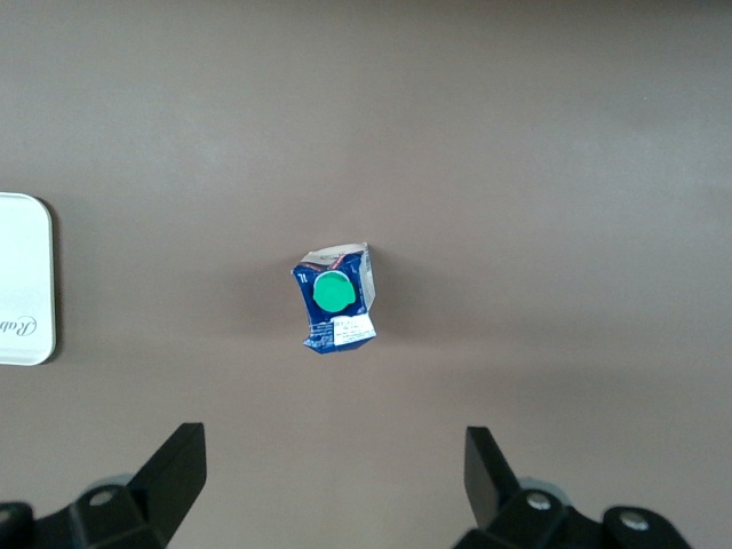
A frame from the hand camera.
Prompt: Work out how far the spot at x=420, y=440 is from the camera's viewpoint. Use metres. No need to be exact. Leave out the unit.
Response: 0.59

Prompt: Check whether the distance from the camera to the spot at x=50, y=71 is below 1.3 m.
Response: Yes.

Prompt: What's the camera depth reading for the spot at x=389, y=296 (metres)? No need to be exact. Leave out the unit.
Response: 0.56

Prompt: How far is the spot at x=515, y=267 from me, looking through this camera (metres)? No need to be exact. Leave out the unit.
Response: 0.56

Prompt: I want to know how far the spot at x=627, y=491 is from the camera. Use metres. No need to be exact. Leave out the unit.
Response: 0.60

